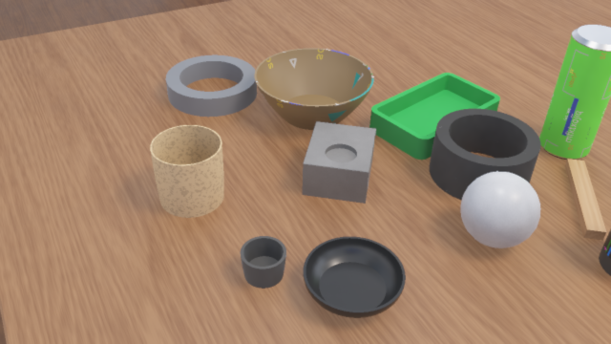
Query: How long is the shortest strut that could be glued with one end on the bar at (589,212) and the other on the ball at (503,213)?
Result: 5.5 centimetres
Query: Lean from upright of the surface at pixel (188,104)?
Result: 0°
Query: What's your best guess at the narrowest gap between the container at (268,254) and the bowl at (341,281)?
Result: 1.6 centimetres
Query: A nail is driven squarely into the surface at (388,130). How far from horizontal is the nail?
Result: 0°
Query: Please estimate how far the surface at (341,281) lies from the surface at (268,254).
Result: 6.6 centimetres
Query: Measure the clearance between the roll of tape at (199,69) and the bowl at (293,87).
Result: 1.7 centimetres
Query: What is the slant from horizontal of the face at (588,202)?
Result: 0°
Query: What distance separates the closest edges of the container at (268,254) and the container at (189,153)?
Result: 7.3 centimetres
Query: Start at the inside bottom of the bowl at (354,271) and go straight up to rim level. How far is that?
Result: 1.7 centimetres
